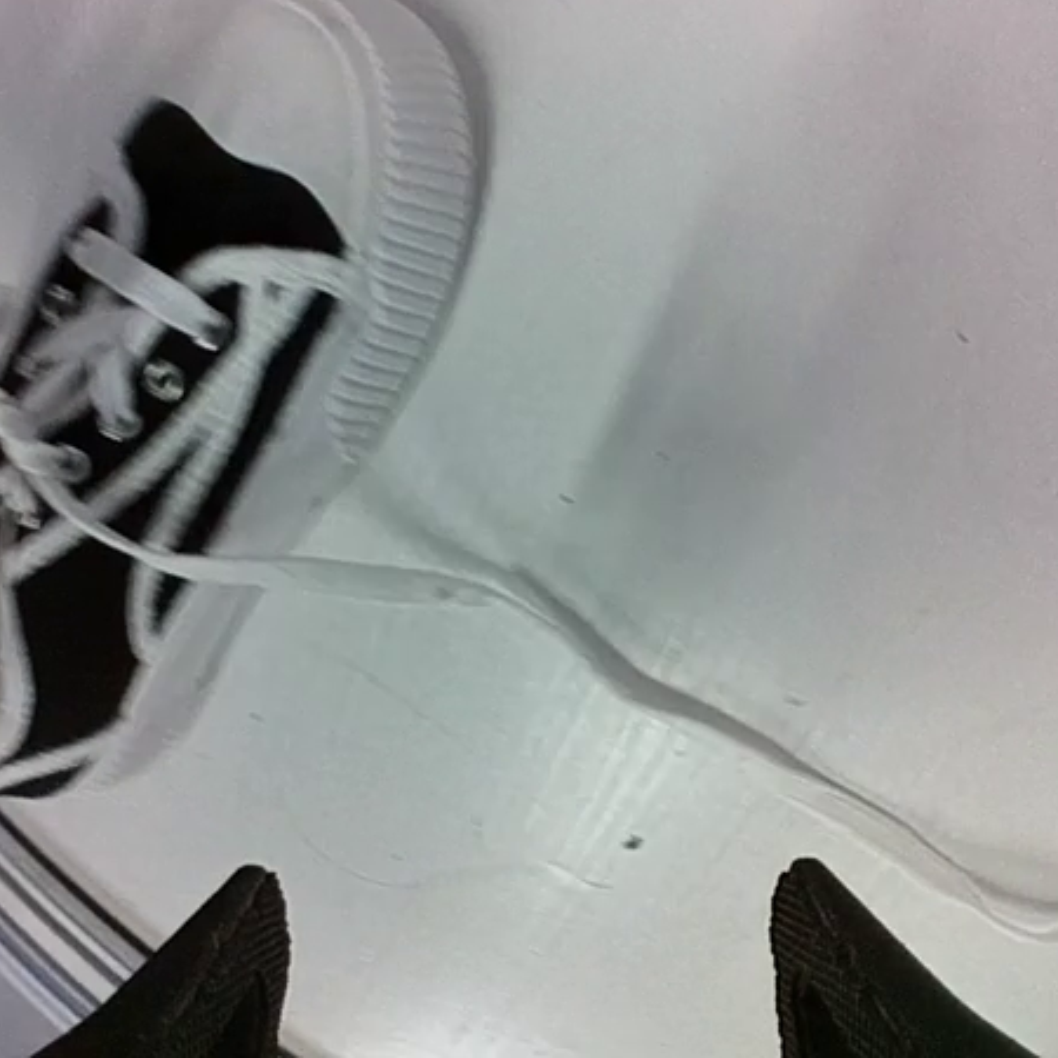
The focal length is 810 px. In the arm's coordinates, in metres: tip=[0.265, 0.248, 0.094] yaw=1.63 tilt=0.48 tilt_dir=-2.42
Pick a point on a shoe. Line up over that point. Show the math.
Shoe: at (222, 339)
Going straight down, the gripper lands at: (666, 679)
Gap right in the image ≈ -0.087 m
Gap up in the image ≈ 0.078 m
Image right, in the arm's axes = (cos(yaw), sin(yaw)) = (cos(1.63), sin(1.63)) = (-0.059, 0.998)
Image up, in the arm's axes = (-sin(yaw), cos(yaw)) = (-0.998, -0.059)
Move = gap right × image right + gap up × image up = -0.087 × (-0.059, 0.998) + 0.078 × (-0.998, -0.059) = (-0.073, -0.091) m
Target = tip + move = (0.265, 0.248) + (-0.073, -0.091) = (0.192, 0.157) m
Distance to move = √((-0.073)² + (-0.091)²) = 0.117 m
Lined up to begin with (within 0.02 m)? 0.117 ≥ 0.02, so no
